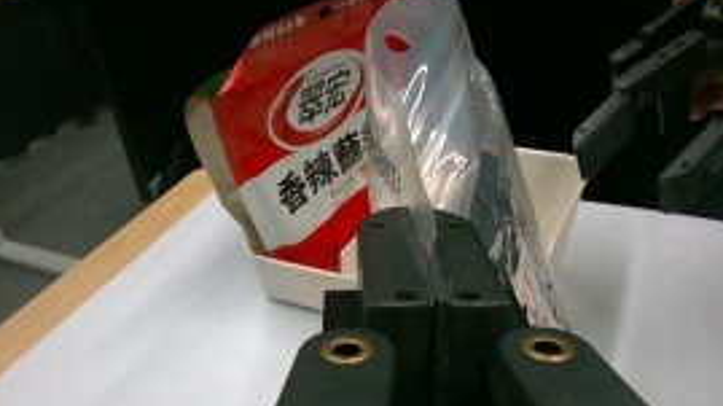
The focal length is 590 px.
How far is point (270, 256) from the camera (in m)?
0.43
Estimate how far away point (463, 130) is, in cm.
12.9
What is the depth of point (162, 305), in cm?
47.7
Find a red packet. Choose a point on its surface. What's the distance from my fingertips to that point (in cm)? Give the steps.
Where the fingertips would meet: pixel (398, 260), depth: about 10.8 cm
Red packet: pixel (299, 138), depth: about 39.3 cm
Forward = object depth - fingertip depth = 39.3 - 10.8 = 28.5 cm
Right of the fingertips: about -5.4 cm
Down from the fingertips: about -9.5 cm
Distance = sqrt(forward^2 + right^2 + down^2) = sqrt(28.5^2 + (-5.4)^2 + (-9.5)^2) = 30.5 cm
